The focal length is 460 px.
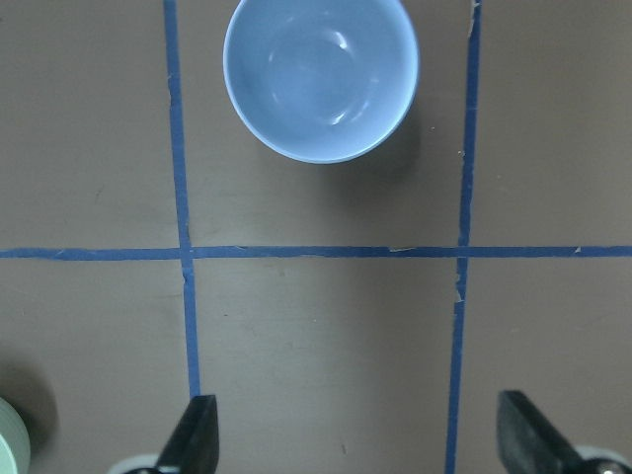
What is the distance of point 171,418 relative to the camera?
0.43 metres

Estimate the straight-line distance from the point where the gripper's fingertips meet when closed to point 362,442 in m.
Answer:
0.31

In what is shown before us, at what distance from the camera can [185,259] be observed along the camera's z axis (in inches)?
15.65

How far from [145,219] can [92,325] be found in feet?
0.36

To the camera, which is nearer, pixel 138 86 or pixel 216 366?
pixel 138 86

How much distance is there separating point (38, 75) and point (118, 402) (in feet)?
0.95

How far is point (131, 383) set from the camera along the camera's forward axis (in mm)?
420

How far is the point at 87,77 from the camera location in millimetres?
367

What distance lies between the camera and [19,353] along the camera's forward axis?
0.41 m

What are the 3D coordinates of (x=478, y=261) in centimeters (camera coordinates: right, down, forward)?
(14.0, 2.0, 40.3)

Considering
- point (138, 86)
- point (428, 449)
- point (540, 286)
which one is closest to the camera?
point (138, 86)

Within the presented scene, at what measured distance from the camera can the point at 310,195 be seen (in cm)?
38.8

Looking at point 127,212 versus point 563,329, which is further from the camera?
point 563,329

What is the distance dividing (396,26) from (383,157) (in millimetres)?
103

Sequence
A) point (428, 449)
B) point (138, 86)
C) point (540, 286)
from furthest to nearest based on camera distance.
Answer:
point (428, 449), point (540, 286), point (138, 86)

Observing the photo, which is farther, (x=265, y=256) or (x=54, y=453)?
(x=54, y=453)

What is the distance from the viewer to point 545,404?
0.43 m

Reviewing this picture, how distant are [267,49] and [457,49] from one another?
0.500 ft

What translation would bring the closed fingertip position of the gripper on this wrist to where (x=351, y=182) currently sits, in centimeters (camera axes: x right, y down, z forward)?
(1.5, -10.5, 22.7)

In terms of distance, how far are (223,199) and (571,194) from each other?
29.7 centimetres

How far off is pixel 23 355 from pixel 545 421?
441 mm

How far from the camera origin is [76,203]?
1.268ft

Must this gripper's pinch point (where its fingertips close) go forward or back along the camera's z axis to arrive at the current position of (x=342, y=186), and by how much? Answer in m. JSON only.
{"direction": "forward", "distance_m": 0.227}

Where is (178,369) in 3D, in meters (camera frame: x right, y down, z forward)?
(-0.128, 0.120, 0.418)

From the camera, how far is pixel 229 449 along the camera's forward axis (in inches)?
17.14

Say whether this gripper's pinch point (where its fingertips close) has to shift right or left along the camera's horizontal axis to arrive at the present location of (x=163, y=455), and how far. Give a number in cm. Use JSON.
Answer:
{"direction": "left", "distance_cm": 5.0}

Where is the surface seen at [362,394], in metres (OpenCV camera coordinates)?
(0.041, 0.145, 0.426)
